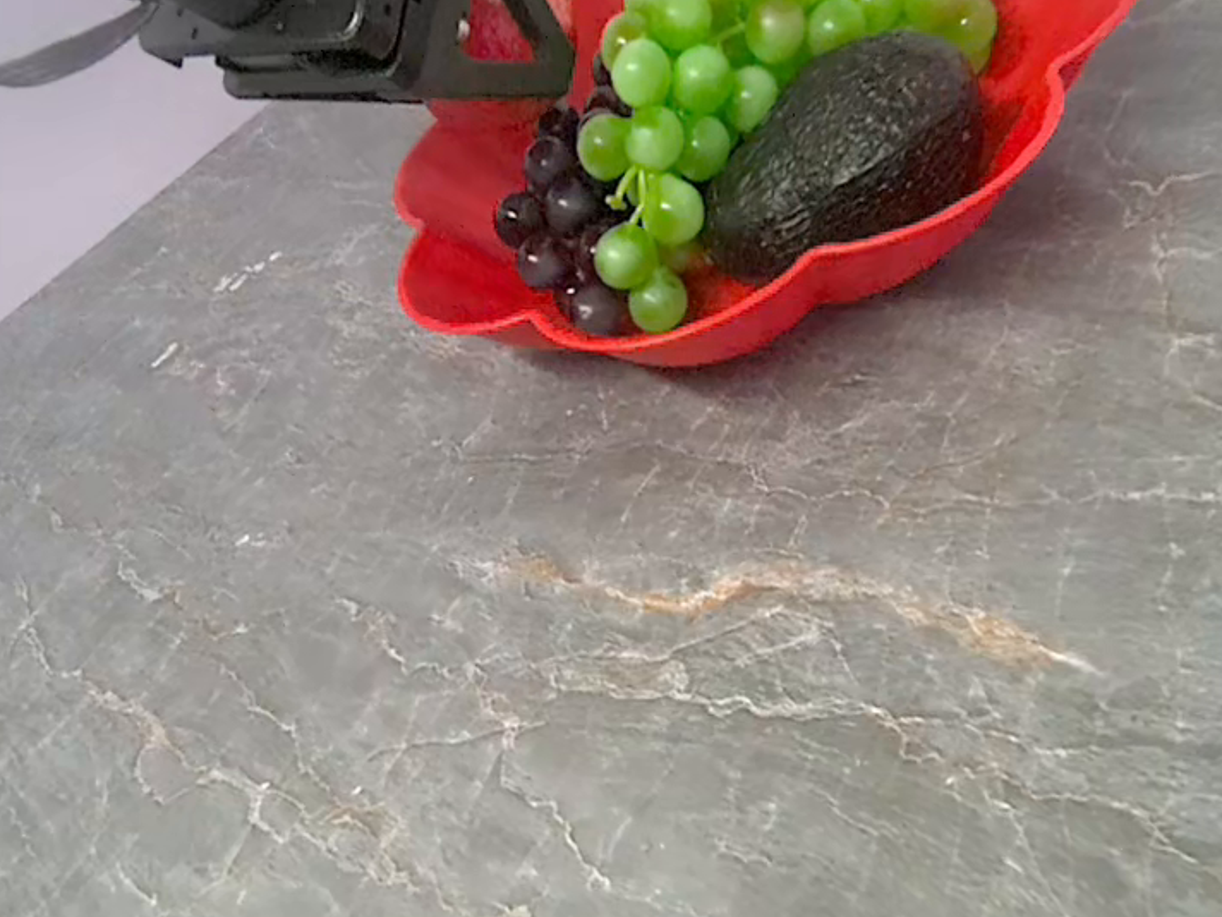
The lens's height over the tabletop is 23.1 cm.
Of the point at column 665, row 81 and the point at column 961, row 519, the point at column 961, row 519 is lower.
